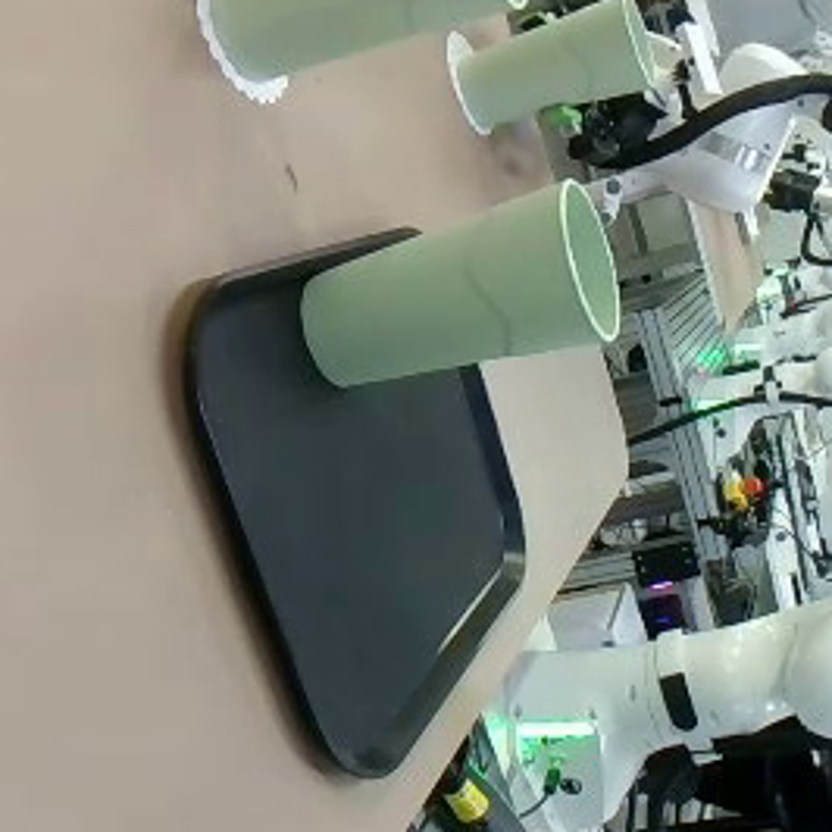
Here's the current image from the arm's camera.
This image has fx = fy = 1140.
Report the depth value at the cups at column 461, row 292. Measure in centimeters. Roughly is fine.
56
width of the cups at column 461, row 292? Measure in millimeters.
71
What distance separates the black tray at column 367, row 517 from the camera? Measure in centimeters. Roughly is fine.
63
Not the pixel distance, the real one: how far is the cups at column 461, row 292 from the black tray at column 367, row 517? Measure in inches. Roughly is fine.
6
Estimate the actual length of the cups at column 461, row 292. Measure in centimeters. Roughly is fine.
17
